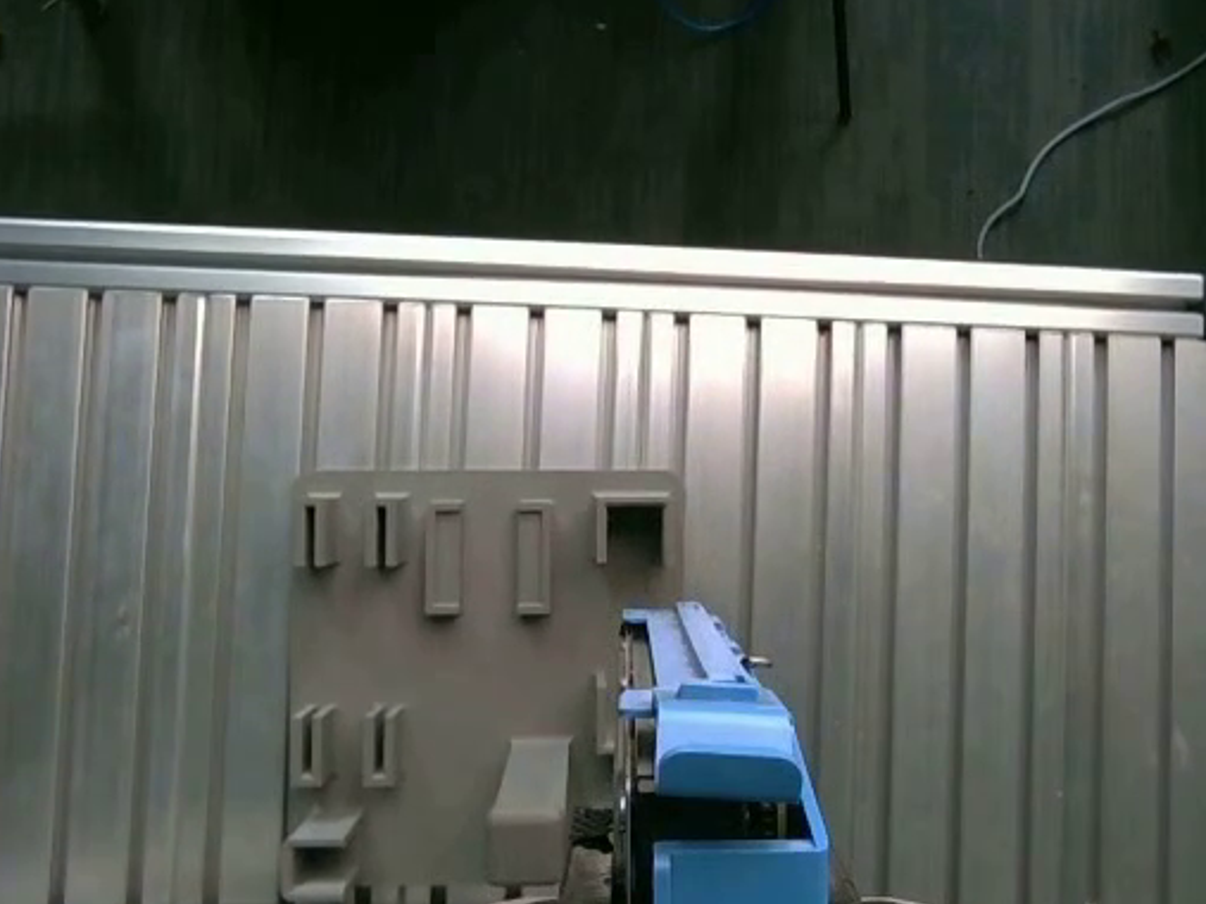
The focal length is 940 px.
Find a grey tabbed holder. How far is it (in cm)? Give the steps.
Position in the image: (457, 595)
Edge pixels: (481, 472), (481, 883)
Apparent span = 883 - 472 = 411 px
Actual span: about 21.6 cm
Distance from the camera = focal length * actual span / apparent span = 940 * 21.6 / 411 = 49.4 cm
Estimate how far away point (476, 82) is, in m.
1.36
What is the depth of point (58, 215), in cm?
131.5
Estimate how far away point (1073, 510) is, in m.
0.53
